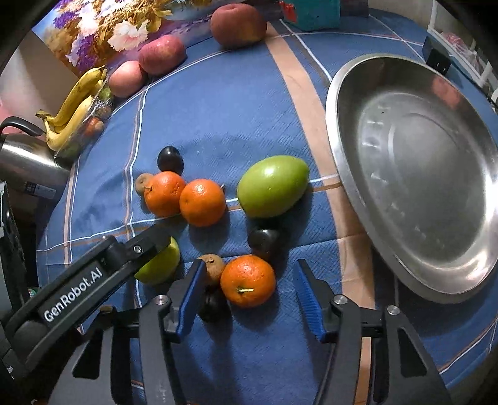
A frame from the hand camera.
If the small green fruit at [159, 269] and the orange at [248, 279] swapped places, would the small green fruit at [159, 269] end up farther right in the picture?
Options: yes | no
yes
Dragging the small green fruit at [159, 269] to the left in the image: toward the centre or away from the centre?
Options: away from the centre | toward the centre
away from the centre
